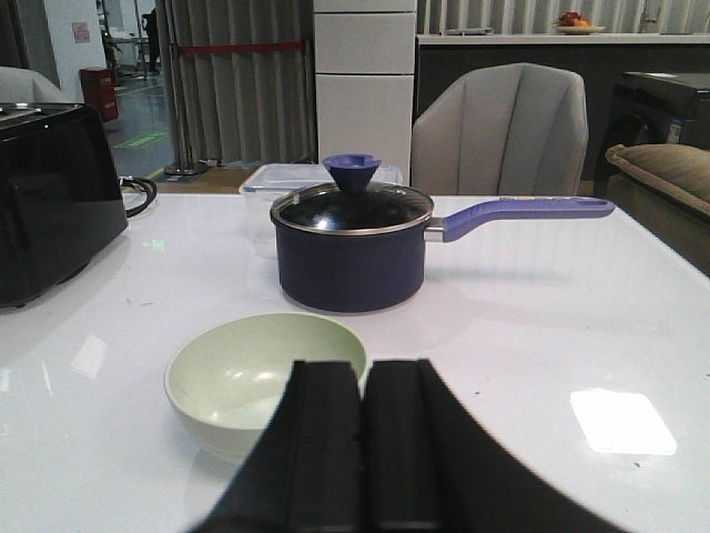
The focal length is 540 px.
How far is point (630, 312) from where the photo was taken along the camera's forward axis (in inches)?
21.49

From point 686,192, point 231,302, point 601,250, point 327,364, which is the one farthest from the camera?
point 686,192

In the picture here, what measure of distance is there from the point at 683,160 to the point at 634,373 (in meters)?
1.193

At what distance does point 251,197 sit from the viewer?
0.689 m

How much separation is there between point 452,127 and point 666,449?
51.46 inches

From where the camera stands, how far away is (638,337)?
19.82 inches

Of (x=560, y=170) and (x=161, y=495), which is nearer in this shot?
(x=161, y=495)

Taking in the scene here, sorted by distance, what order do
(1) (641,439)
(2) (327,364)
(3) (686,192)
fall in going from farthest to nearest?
(3) (686,192), (1) (641,439), (2) (327,364)

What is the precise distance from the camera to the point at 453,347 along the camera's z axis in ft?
1.602

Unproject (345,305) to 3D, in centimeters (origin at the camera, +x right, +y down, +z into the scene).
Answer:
(-0.6, 5.1, 53.8)

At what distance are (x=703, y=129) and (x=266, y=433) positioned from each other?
1974mm

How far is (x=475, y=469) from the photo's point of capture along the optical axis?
0.079 meters

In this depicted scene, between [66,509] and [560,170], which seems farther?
[560,170]

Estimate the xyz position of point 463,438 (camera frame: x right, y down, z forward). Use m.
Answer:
(0.018, 0.029, 0.087)

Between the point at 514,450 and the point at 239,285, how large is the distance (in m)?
0.345

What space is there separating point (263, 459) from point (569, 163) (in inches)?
55.95

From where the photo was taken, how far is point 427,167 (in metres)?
1.579

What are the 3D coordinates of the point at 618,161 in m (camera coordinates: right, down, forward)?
(0.805, -0.277, 1.660)

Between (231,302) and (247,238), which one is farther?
(247,238)

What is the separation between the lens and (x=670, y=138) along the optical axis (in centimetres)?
175.1

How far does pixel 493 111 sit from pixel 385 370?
1567 mm

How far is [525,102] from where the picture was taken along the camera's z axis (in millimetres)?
1519

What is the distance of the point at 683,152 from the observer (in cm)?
145.4
